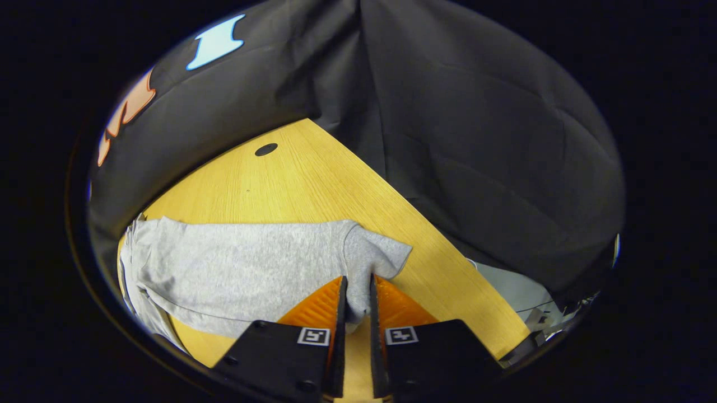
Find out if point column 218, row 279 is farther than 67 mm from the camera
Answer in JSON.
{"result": true}
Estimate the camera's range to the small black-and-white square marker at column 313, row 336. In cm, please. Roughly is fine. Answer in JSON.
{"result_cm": 5}
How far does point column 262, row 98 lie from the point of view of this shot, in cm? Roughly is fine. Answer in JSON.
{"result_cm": 36}
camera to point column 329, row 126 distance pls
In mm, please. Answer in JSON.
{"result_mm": 564}
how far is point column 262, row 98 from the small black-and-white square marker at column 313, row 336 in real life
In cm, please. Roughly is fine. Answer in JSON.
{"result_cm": 56}
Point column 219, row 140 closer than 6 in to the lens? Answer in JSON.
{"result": false}
